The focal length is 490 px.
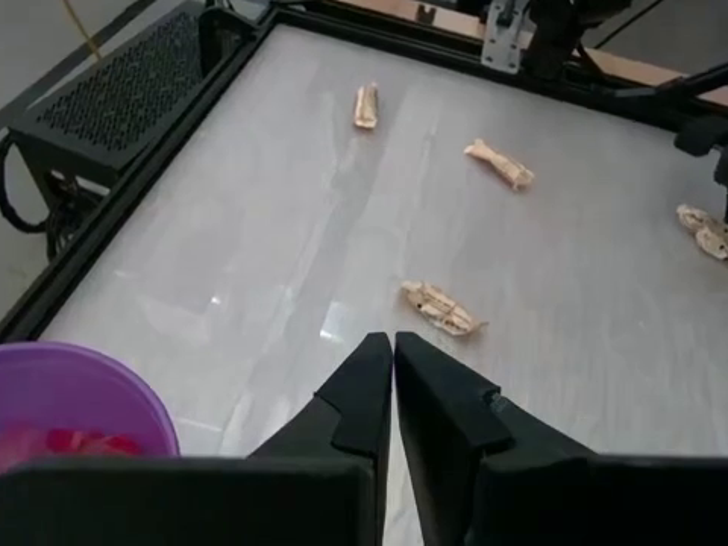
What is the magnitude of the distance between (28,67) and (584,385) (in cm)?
225.1

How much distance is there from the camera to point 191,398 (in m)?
0.341

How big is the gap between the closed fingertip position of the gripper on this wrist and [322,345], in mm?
279

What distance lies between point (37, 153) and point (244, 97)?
0.571 m

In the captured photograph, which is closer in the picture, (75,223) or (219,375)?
(219,375)

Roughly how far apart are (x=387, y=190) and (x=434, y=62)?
26.5cm

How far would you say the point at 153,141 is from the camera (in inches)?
18.44

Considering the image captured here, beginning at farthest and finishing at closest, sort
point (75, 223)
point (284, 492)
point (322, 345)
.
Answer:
point (75, 223), point (322, 345), point (284, 492)

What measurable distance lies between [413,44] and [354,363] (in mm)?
663

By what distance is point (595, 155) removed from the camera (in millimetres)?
594

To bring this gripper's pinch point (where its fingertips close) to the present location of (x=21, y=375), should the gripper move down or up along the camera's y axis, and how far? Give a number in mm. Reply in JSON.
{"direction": "down", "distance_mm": 30}

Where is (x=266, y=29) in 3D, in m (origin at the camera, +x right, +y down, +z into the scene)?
(-0.128, -0.318, 0.639)

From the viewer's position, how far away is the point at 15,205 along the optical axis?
130.6cm

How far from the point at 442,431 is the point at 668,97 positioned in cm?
72.0

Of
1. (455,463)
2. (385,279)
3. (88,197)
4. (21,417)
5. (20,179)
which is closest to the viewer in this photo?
(455,463)

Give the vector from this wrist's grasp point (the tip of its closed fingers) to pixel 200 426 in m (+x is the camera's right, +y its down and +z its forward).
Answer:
(-0.118, 0.085, 0.221)

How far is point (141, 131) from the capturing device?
2.940ft

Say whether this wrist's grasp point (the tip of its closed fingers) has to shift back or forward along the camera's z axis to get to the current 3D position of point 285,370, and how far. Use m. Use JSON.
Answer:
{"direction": "forward", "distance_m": 0.256}

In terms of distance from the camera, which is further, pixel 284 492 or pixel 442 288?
pixel 442 288

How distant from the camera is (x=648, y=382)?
0.409 m

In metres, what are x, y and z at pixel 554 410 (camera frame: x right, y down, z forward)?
(0.146, 0.106, 0.381)

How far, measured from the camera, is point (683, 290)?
47.9 centimetres

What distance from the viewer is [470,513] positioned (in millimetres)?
62

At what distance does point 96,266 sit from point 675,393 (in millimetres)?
484

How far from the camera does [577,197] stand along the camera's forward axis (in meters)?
0.540

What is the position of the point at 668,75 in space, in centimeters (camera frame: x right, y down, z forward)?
(43.7, -28.5, 71.8)

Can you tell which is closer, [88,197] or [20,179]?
[88,197]
